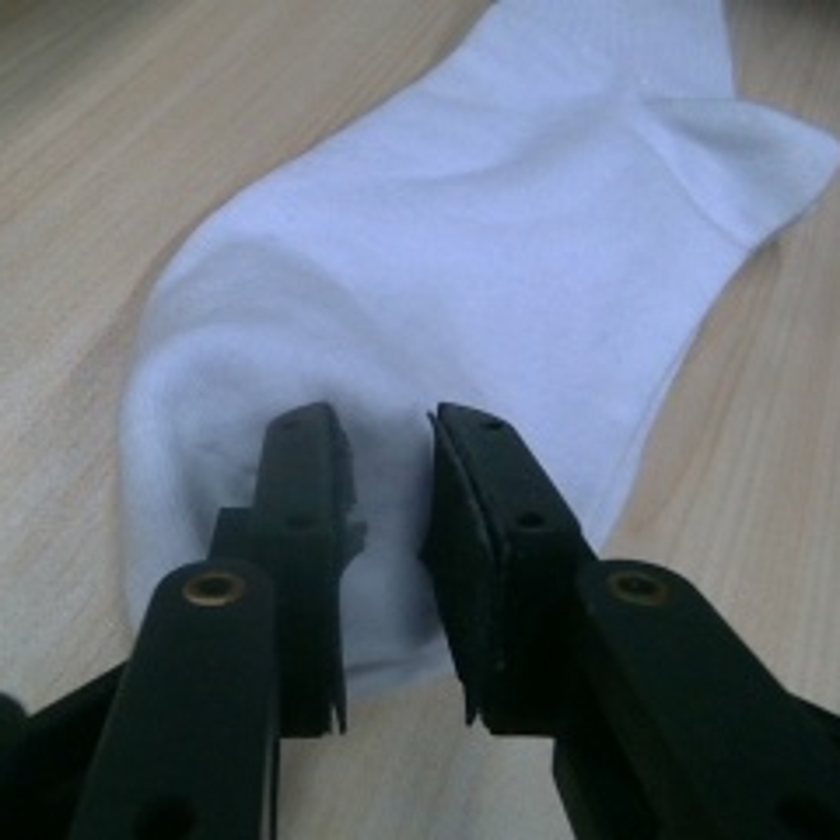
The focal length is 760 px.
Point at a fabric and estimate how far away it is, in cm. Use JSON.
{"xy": [484, 257], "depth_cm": 14.3}
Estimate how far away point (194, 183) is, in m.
0.141
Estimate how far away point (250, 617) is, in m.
0.064
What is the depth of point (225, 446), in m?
0.097
